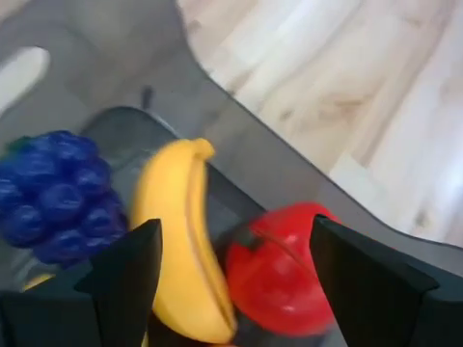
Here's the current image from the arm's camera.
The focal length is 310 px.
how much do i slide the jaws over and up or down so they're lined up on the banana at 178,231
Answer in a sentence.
To face the banana at 178,231 head-on, the hand should translate 2.1cm left and 1.0cm down.
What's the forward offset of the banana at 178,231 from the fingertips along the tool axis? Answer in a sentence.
The axial distance from the jaws to the banana at 178,231 is 1.6cm.
